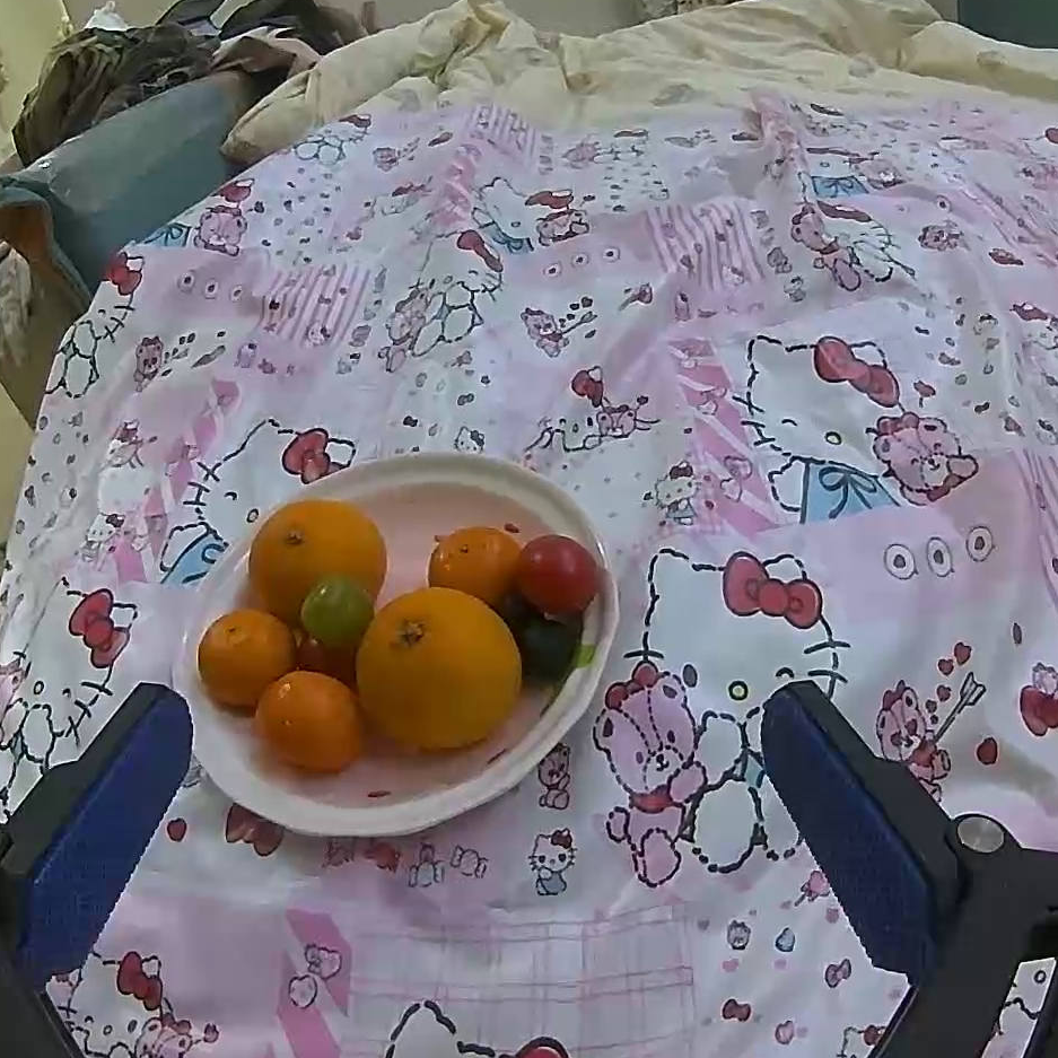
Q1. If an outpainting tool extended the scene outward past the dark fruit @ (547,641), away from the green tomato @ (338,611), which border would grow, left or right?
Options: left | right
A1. right

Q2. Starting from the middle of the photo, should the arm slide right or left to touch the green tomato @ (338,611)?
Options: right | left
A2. left

